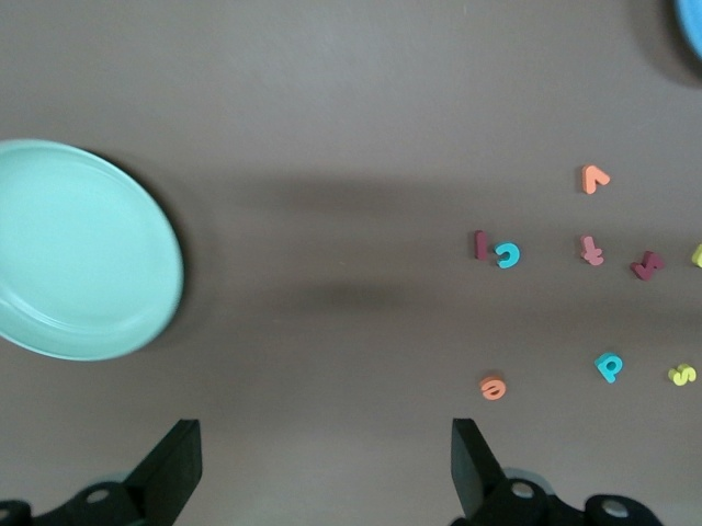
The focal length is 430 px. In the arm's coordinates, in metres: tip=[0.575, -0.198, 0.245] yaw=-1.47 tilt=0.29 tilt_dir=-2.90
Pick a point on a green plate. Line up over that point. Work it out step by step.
Green plate: at (91, 260)
Where the gripper would land: (330, 237)
Gap right in the image ≈ -0.218 m
Gap up in the image ≈ -0.011 m
Image right, in the arm's axes = (cos(yaw), sin(yaw)) = (cos(-1.47), sin(-1.47)) = (0.101, -0.995)
Image up, in the arm's axes = (-sin(yaw), cos(yaw)) = (0.995, 0.101)
Move = gap right * image right + gap up * image up = -0.218 * (0.101, -0.995) + (-0.011) * (0.995, 0.101) = (-0.033, 0.216) m
New position = tip + move = (0.575, -0.198) + (-0.033, 0.216) = (0.542, 0.018) m
Length of the move = sqrt((-0.033)^2 + 0.216^2) = 0.219 m
Lined up already (within 0.02 m)? 0.219 >= 0.02, so no
